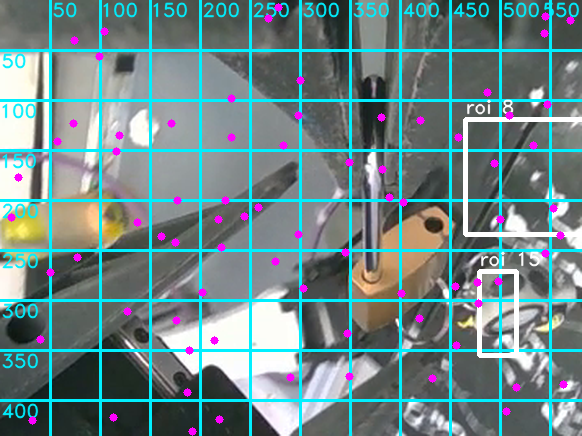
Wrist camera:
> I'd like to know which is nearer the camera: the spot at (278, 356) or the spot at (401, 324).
The spot at (278, 356) is nearer the lens.
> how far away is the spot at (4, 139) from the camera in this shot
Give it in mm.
The depth is 2745 millimetres.
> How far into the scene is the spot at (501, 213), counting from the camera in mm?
Roughly 584 millimetres from the viewpoint.
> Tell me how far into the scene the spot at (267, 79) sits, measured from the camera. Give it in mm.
I'd say 87 millimetres.
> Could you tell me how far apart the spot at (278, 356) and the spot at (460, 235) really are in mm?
About 194 millimetres apart.
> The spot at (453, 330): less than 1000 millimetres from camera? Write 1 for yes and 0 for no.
1
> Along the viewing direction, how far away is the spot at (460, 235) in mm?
The spot at (460, 235) sits about 621 millimetres away.
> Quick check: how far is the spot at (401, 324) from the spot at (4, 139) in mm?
About 2394 millimetres apart.
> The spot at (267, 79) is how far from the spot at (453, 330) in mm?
They're about 596 millimetres apart.
